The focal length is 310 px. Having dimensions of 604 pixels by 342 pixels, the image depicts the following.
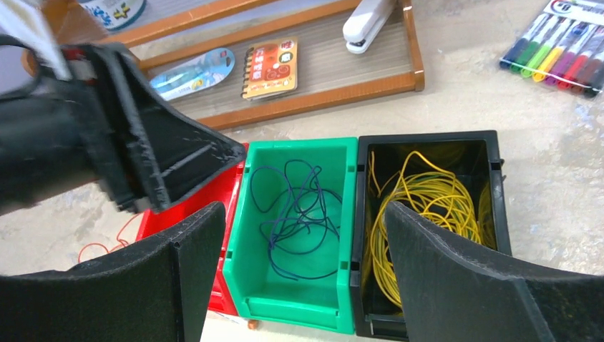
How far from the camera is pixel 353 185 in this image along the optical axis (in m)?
0.29

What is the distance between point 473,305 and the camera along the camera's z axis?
0.228 ft

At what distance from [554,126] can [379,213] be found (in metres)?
0.21

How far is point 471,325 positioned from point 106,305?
80mm

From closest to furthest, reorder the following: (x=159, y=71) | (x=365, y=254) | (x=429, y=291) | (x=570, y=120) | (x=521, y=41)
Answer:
(x=429, y=291) → (x=365, y=254) → (x=570, y=120) → (x=521, y=41) → (x=159, y=71)

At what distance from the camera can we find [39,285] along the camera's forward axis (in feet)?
0.15

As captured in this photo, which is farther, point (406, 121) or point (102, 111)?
point (406, 121)

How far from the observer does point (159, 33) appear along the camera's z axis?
358 mm

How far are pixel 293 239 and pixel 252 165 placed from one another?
0.10 metres

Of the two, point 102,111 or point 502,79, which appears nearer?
point 102,111

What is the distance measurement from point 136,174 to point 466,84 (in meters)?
0.37

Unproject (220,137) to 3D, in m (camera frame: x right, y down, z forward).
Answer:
(-0.061, -0.025, 0.231)

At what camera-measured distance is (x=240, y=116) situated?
1.464 feet

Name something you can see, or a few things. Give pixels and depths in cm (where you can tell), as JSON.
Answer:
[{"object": "stapler", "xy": [367, 21], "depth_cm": 39.6}, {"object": "notebook", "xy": [269, 68], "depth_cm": 45.8}, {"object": "black bin", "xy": [428, 142], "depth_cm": 28.0}, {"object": "green bin", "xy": [299, 296]}]

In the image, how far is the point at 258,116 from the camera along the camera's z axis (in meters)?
0.43

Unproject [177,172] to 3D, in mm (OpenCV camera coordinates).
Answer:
(-84, 1, 210)

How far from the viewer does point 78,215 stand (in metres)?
0.51

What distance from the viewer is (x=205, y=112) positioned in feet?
1.59
